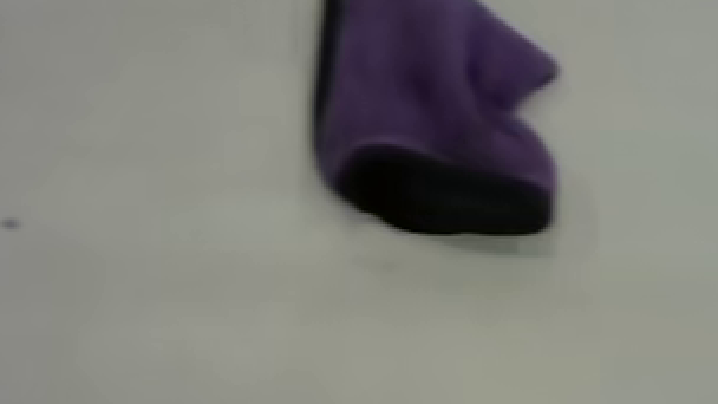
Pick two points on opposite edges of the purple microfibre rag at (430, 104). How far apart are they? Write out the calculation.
Real span ~ 8.3 cm
Edge pixels: (315, 102), (518, 106)
Apparent span = sqrt((518 - 315)**2 + (106 - 102)**2) = 203 px
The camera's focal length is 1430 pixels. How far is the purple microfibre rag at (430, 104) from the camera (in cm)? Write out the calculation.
Distance = focal length * real span / apparent span = 1430 * 8.3 / 203 = 58.5 cm
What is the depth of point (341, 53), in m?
0.60
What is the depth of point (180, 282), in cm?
55.2
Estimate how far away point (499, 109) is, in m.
0.59
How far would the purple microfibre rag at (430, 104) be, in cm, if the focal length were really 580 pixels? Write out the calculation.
Distance = focal length * real span / apparent span = 580 * 8.3 / 203 = 23.7 cm
